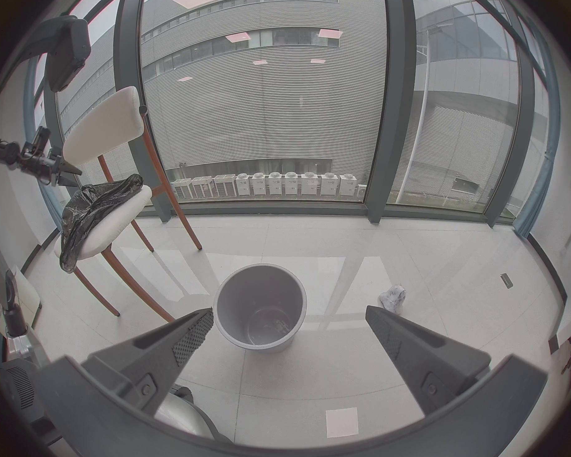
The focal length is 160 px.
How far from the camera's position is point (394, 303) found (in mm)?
323

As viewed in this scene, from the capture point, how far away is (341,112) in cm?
46.1

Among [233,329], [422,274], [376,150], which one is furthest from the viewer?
[376,150]

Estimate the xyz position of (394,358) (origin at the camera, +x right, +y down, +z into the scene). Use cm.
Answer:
(5.3, 6.4, 5.5)

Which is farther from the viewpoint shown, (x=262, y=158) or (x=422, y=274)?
(x=262, y=158)

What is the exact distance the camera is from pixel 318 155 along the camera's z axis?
0.566m

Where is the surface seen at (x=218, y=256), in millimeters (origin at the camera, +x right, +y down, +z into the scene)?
(-218, 90, 499)

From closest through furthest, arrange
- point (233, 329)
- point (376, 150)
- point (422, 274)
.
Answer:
point (233, 329) < point (422, 274) < point (376, 150)

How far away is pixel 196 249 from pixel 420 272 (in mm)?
759

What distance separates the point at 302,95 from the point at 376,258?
1.929ft

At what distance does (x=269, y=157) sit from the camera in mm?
577

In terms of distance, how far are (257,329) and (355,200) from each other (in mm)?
622

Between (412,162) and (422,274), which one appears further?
(412,162)

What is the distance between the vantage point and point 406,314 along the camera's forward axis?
0.327m

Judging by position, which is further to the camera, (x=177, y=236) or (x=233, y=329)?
(x=177, y=236)

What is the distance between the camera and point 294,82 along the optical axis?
410 millimetres

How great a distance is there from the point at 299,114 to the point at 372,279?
57.5 cm

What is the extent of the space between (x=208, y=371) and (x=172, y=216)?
0.658 metres

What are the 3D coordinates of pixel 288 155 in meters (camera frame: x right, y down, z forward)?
(0.010, -0.271, 0.572)

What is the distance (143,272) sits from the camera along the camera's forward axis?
0.433 m

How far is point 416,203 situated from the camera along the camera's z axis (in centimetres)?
64.1

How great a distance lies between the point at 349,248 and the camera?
515mm

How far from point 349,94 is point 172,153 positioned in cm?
71.5
